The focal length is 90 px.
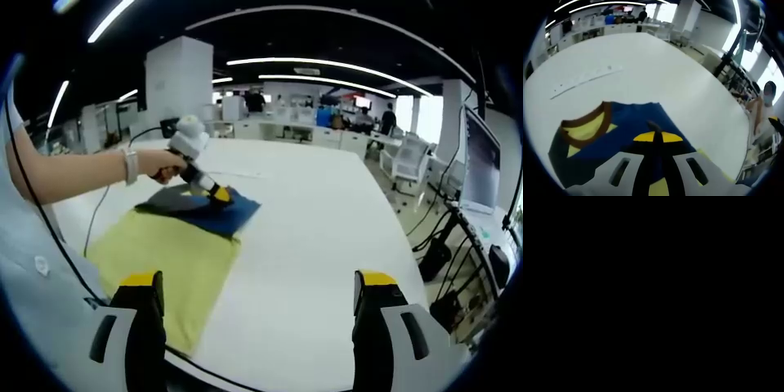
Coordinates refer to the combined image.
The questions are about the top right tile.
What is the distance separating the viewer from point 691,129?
0.602ft

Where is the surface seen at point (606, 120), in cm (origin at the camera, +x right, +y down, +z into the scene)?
(-10.1, 4.9, 14.6)

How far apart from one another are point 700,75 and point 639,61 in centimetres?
28.0

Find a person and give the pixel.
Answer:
(763, 106)

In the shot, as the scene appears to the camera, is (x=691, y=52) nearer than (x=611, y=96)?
No

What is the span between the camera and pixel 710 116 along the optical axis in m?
0.222

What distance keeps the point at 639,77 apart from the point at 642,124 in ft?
0.476

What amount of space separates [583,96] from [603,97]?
0.065m

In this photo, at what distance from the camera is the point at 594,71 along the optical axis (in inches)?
9.00

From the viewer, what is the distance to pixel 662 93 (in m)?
0.236

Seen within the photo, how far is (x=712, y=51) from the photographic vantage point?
139.2cm

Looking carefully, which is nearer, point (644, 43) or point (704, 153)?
point (704, 153)

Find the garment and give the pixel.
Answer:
(621, 134)

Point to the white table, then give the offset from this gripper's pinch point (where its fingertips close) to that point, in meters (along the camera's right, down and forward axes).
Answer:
(645, 69), offset (-0.038, -0.141, 0.165)

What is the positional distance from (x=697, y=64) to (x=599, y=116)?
1.735 feet

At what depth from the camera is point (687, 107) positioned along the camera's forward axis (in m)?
0.224

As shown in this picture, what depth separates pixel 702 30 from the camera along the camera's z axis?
2.927 m

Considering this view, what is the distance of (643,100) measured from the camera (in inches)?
8.10

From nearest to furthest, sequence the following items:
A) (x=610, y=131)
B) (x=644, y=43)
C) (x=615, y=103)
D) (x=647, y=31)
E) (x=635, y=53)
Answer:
(x=610, y=131) → (x=615, y=103) → (x=635, y=53) → (x=644, y=43) → (x=647, y=31)

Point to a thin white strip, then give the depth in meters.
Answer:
[584,78], 0.199 meters

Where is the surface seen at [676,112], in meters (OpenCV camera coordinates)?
(0.046, 0.040, 0.206)
